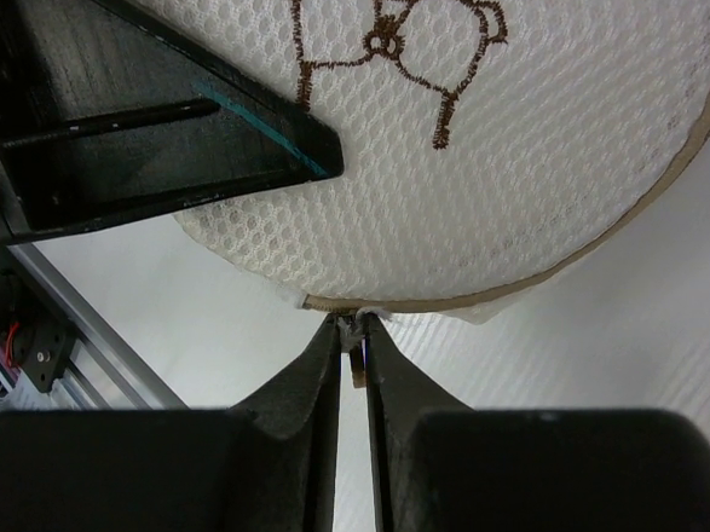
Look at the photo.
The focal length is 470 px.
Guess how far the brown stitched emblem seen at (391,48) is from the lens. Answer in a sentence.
Seen from the camera, the brown stitched emblem seen at (391,48) lies at a depth of 11.9 cm.
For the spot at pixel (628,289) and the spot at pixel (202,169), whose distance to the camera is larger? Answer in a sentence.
From the camera's viewpoint, the farther of the spot at pixel (628,289) and the spot at pixel (202,169) is the spot at pixel (628,289).
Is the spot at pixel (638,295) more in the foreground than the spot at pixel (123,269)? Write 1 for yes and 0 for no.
1
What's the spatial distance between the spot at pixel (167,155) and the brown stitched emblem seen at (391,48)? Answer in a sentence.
distance from the spot at pixel (167,155) to the brown stitched emblem seen at (391,48) is roughly 6.3 cm
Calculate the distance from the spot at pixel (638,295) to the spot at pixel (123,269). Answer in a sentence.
The real-world distance between the spot at pixel (638,295) and the spot at pixel (123,269) is approximately 34.9 cm.
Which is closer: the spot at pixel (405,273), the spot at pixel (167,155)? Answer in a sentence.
Looking at the spot at pixel (405,273) and the spot at pixel (167,155), what sits nearer the lens is the spot at pixel (167,155).
